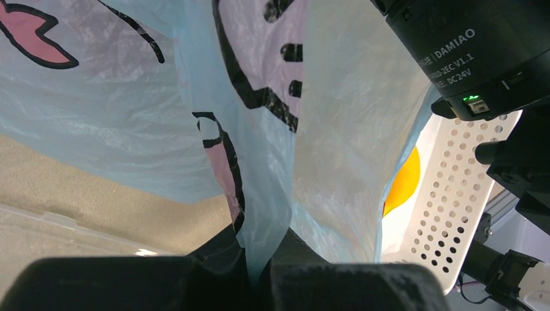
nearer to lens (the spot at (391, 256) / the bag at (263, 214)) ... bag at (263, 214)
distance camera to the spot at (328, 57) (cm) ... 25
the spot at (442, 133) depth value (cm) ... 35
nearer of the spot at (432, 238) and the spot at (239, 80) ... spot at (239, 80)
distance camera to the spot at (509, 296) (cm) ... 41
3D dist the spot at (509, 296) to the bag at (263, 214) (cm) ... 53
